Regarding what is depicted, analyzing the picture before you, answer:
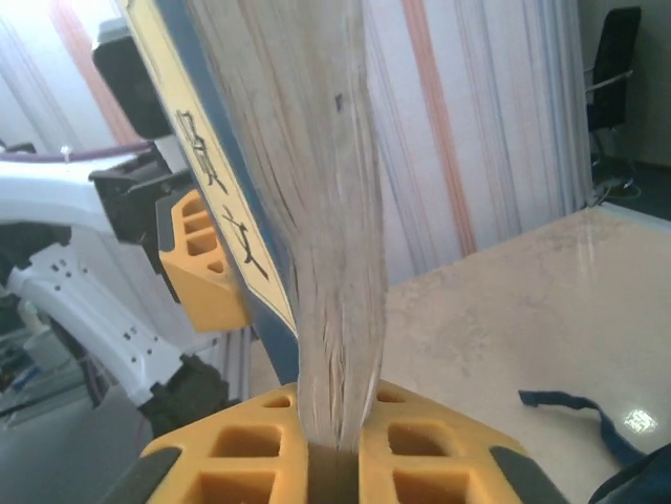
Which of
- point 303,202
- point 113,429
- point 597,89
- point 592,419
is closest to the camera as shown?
point 303,202

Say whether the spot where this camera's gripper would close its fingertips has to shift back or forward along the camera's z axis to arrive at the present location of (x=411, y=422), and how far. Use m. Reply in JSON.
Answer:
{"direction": "back", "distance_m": 0.022}

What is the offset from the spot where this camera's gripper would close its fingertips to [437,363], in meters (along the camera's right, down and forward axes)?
(0.143, 0.122, 0.470)

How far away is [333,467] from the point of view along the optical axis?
6.7 cm

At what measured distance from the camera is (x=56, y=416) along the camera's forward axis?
785 mm

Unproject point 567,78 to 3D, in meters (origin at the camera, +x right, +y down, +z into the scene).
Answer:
(0.428, -0.312, 0.746)

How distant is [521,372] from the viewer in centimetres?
50.4

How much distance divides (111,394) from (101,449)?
6.20 inches

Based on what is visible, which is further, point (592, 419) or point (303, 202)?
point (592, 419)

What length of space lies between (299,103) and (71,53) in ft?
2.465

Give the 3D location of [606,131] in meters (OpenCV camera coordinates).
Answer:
(1.764, -0.758, 2.640)

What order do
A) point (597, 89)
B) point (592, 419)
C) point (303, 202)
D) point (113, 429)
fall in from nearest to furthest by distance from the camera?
point (303, 202) < point (592, 419) < point (113, 429) < point (597, 89)

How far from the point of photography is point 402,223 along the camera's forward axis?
0.810m

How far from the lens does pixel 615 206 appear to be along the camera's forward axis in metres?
0.775

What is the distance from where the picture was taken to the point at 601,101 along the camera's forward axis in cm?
237.5

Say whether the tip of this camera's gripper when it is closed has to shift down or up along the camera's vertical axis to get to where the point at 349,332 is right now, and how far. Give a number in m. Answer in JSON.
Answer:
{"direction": "up", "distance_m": 0.022}

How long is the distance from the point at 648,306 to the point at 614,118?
7.990 ft

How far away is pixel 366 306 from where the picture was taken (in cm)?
6.1

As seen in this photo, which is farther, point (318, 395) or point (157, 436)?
point (157, 436)

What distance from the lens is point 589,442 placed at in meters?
0.400

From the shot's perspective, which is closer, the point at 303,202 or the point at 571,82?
the point at 303,202

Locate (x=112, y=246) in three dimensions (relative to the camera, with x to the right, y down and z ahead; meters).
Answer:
(-0.389, -0.006, 0.725)

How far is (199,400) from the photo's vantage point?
474 mm

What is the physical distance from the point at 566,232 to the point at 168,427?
713 mm

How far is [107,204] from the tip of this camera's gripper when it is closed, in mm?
283

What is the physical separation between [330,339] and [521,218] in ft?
2.899

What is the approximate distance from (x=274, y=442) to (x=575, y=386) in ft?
1.629
